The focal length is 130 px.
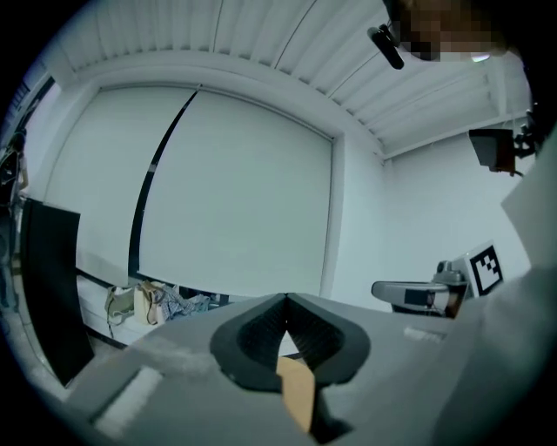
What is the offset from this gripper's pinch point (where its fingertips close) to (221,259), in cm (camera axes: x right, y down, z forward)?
(-49.9, 21.5, 87.4)

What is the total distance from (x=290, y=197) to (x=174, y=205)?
100.9cm

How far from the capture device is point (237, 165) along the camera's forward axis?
3.480ft

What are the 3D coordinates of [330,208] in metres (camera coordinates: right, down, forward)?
(0.528, -0.192, 1.397)

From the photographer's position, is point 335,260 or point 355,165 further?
point 355,165

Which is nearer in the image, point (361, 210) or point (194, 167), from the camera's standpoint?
point (194, 167)

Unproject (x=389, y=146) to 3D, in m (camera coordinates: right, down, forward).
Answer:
(1.695, -1.258, 1.549)

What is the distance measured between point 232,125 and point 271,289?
62.77 inches

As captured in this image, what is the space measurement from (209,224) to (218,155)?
0.606 metres

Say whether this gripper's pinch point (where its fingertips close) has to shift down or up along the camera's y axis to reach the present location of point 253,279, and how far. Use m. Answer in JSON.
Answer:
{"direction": "down", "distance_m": 0.402}

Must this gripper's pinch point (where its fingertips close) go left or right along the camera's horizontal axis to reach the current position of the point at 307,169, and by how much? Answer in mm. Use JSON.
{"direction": "right", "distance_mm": 261}

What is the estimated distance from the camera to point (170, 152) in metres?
0.843

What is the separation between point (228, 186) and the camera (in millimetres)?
1029

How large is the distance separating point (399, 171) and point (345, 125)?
1.113m

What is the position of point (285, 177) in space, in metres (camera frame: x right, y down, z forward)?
(0.033, -0.472, 1.226)

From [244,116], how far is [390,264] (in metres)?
2.558

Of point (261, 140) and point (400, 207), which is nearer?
point (261, 140)

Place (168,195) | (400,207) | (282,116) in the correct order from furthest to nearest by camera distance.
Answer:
(400,207) → (282,116) → (168,195)

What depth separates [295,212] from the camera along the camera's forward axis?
124.2 centimetres

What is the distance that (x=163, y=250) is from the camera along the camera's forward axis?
0.826 metres

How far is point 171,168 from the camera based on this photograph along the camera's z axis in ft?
2.804

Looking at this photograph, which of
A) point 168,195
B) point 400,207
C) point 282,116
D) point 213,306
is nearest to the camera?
point 168,195

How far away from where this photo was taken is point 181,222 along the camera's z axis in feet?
2.912

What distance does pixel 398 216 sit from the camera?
1510 millimetres

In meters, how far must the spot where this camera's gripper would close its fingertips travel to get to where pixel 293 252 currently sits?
1.124

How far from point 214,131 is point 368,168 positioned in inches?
74.32

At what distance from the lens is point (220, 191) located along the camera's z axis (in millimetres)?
1006
